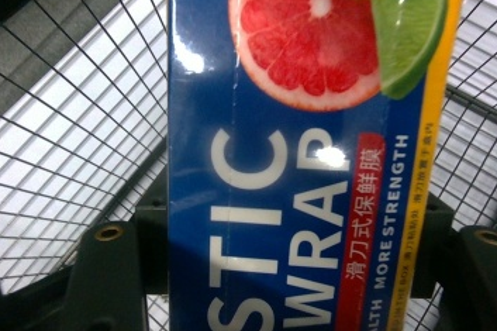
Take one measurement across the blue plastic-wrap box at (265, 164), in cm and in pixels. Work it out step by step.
Real span: about 4.6 cm
Edge pixels: (168, 164), (432, 164)
Apparent span = 432 - 168 = 264 px
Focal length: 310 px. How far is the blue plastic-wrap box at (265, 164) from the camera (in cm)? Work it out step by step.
Depth = focal length * real span / apparent span = 310 * 4.6 / 264 = 5.4 cm
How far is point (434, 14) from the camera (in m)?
0.048
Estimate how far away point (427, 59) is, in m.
0.048
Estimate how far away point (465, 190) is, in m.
0.193
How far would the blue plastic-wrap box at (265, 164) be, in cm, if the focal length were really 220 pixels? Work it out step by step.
Depth = focal length * real span / apparent span = 220 * 4.6 / 264 = 3.8 cm
